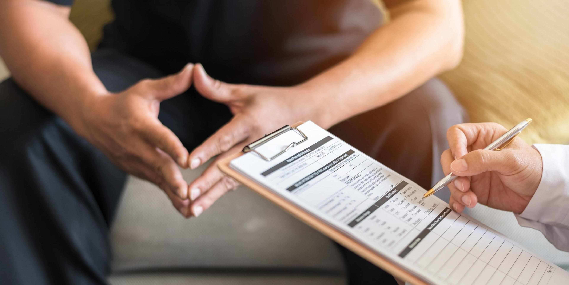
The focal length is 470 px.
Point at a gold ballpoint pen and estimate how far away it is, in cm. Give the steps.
Location: (491, 146)
Edges: (423, 196), (531, 119)
Size in the image = √((531 − 423)² + (196 − 119)²) = 133 px
True size ≈ 15.1 cm
Distance from the camera = focal length × true size ÷ size in the image = 470 × 15.1 ÷ 133 = 53.4 cm
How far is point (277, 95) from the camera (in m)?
0.665
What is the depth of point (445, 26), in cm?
74.9
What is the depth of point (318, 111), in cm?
67.5
